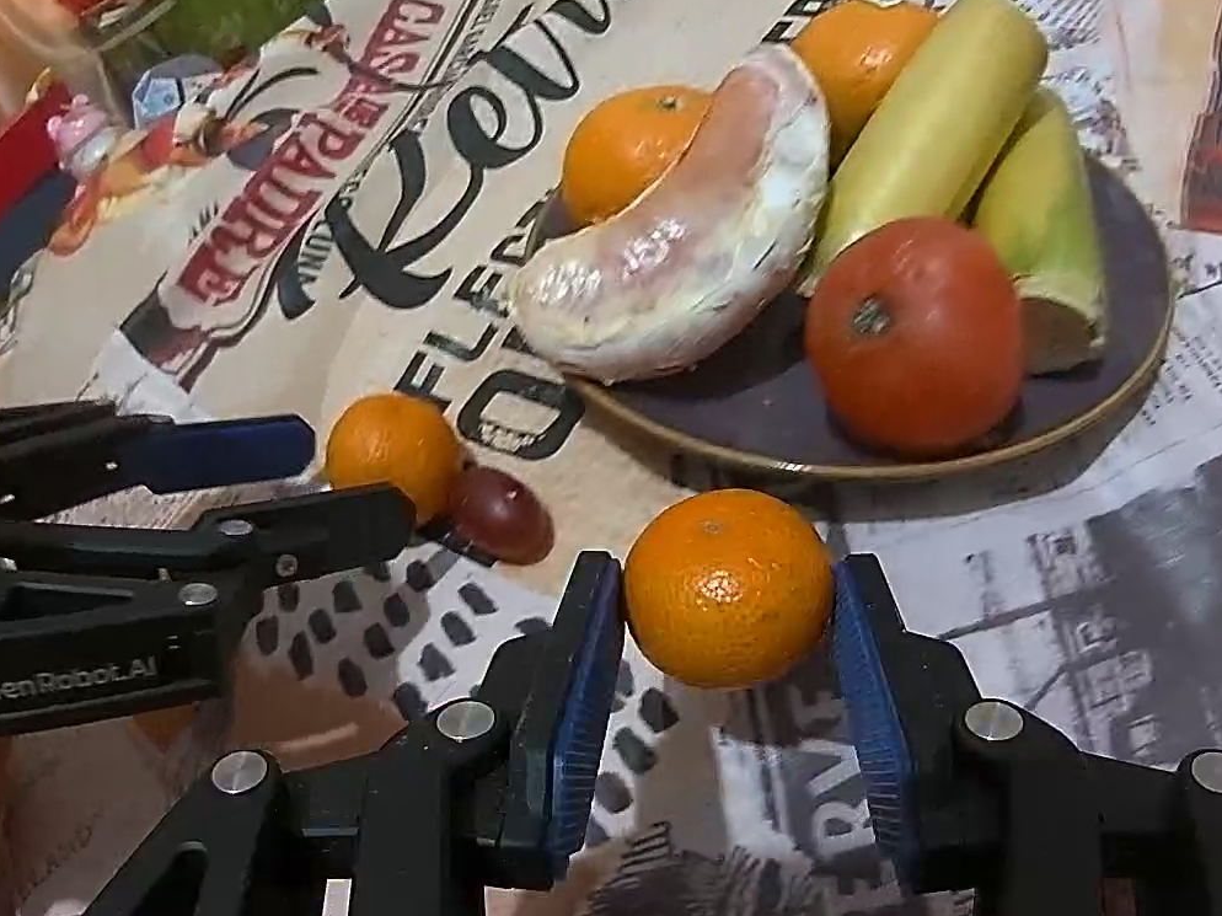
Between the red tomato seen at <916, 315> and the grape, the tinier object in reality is the grape.
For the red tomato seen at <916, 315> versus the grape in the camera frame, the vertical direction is up.
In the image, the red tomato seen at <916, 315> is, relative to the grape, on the right.
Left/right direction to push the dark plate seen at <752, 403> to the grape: left.
